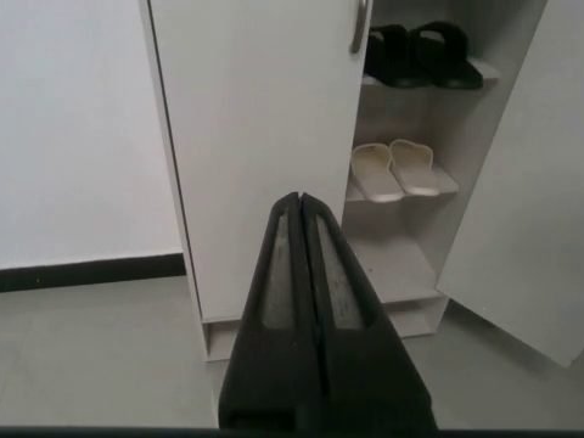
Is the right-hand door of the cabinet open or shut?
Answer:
The right-hand door of the cabinet is open.
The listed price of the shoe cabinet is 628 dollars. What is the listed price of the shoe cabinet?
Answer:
628 dollars
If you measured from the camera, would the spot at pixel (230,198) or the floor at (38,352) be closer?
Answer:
The spot at pixel (230,198), I think.
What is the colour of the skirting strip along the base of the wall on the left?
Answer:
Black
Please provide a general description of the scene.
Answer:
A white cabinet stands on a pale, smooth floor beside a white wall, with shelves holding a dark pair of sandals or slippers and a light-coloured pair of shoes below them. A dark gripper with its two fingers close together extends into the view from the bottom.
